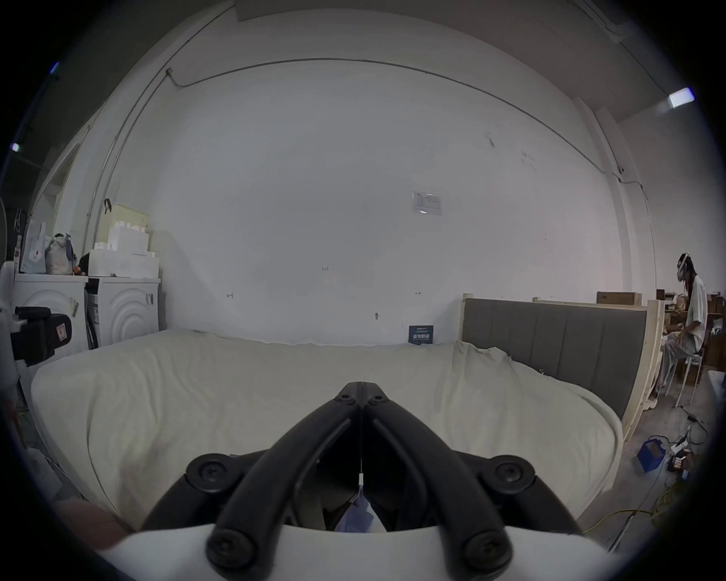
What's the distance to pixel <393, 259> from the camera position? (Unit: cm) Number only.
137.2
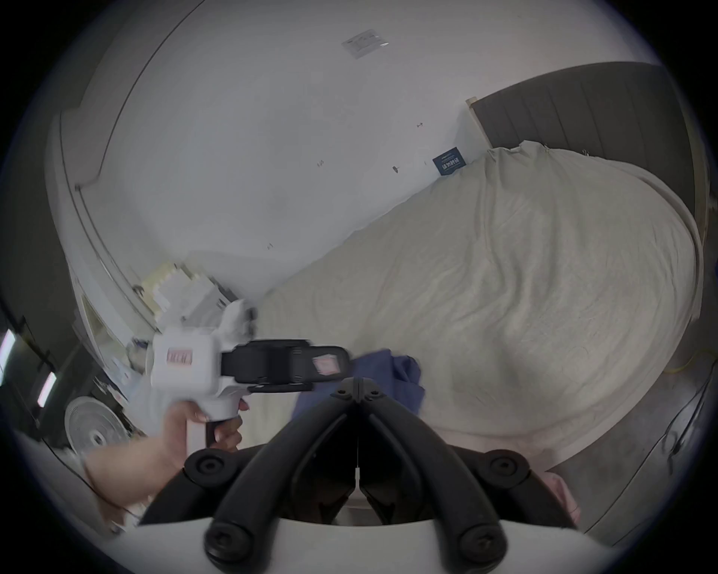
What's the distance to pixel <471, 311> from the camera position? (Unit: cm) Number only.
33.1
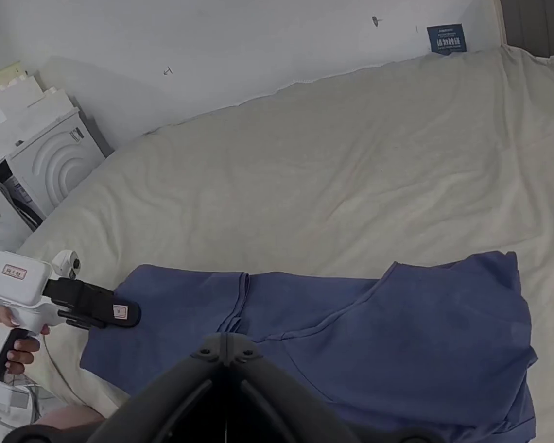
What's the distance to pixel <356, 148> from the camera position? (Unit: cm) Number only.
49.6
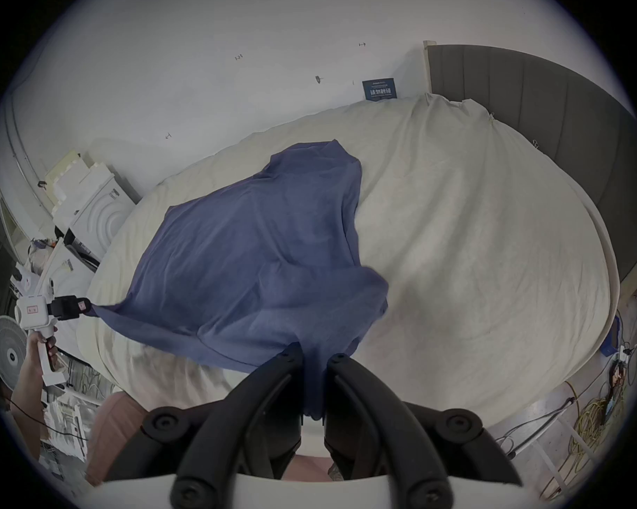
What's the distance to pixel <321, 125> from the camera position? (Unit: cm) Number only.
64.0
